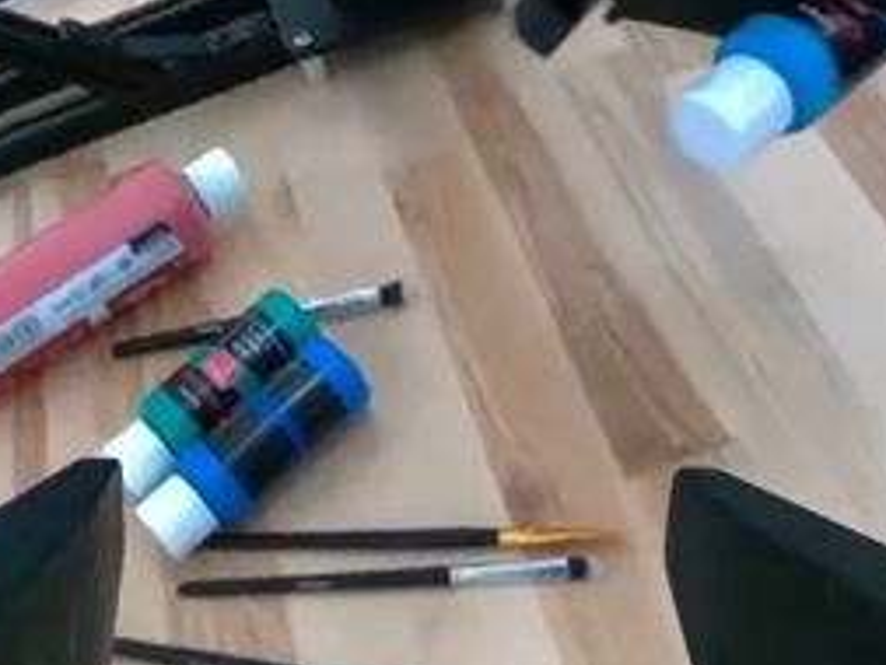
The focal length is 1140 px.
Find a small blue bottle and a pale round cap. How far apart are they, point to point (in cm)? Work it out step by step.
Small blue bottle: pixel (800, 54), depth ~ 30.9 cm
Pale round cap: pixel (737, 106), depth ~ 30.4 cm
Offset in the image plane ~ 2.5 cm
Depth offset = 30.9 - 30.4 = 0.5 cm
Distance = sqrt(offset in the image plane**2 + depth offset**2) = sqrt(2.5**2 + 0.5**2) = 2.5 cm
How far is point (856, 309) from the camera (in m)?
0.421
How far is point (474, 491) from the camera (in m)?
0.423
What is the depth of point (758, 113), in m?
0.305
